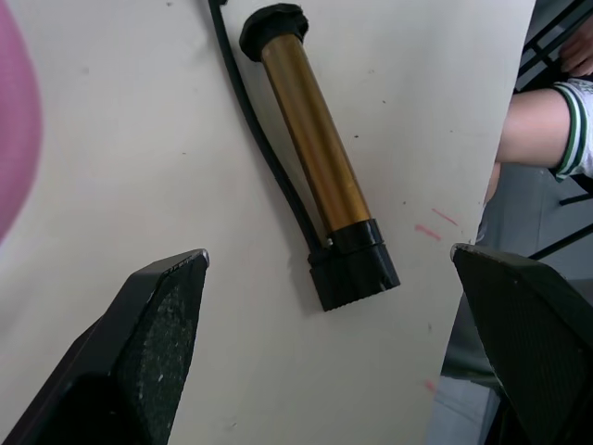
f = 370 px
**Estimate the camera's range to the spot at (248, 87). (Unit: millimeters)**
Approx. 234 millimeters.

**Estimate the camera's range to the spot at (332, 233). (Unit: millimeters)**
Approx. 202 millimeters.

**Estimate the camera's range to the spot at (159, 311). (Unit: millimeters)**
Approx. 69 millimeters.

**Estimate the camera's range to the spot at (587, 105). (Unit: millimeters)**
Approx. 614 millimeters.

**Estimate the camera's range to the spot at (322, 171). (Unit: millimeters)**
Approx. 206 millimeters.

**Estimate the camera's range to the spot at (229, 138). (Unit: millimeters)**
Approx. 214 millimeters.

